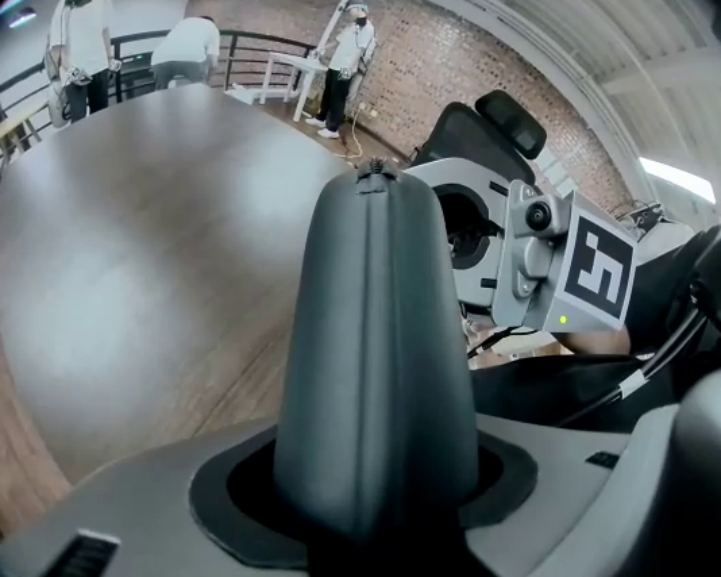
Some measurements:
the spot at pixel <500, 142> z distance from camera = 70.3 centimetres.
the spot at pixel <208, 335> observed depth = 20.2 centimetres.
estimated depth of the spot at pixel <192, 195> = 27.8 centimetres.
the spot at pixel <494, 224> range from camera = 12.5 centimetres.
